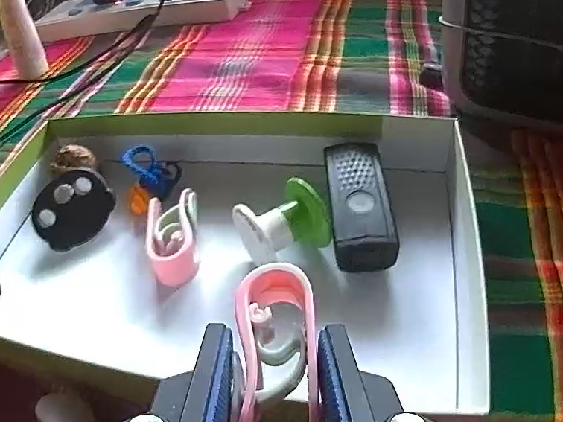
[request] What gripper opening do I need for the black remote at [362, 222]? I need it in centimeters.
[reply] Just about 2.6 cm.
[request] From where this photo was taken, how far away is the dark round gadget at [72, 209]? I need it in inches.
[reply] It's roughly 8.7 in from the lens.
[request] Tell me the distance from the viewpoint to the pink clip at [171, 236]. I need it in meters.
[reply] Roughly 0.202 m.
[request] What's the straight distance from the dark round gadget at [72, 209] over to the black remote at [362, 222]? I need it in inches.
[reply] Looks like 5.7 in.
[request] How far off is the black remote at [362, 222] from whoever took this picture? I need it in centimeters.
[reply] Its depth is about 18.6 cm.
